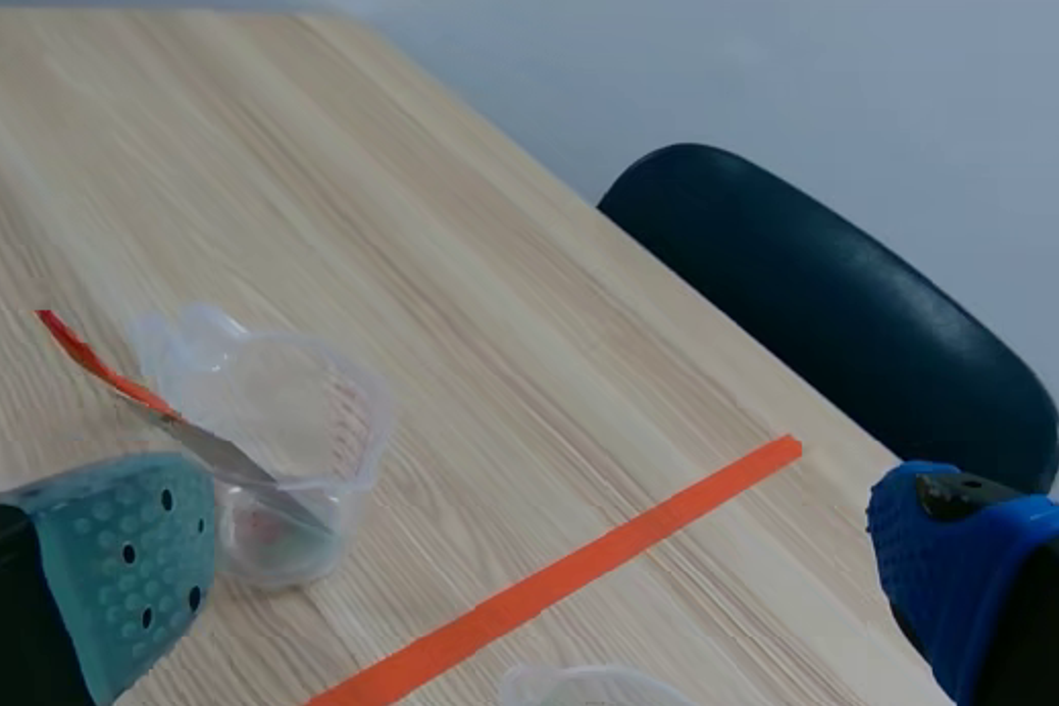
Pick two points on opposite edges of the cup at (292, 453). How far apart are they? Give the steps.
Physical span ≈ 11.2 cm
Endpoints: (242, 328), (337, 562)
Span in the image = √((337 - 242)² + (562 - 328)²) = 253 px
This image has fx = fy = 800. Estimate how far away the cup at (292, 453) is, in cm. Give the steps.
Depth = focal length · physical span / span in the image = 800 · 11.2 / 253 = 35.4 cm
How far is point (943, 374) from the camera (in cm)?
59.3
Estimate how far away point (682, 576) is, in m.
0.441
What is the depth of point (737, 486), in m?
0.503
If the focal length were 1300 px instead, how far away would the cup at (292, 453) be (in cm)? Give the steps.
Depth = focal length · physical span / span in the image = 1300 · 11.2 / 253 = 57.5 cm
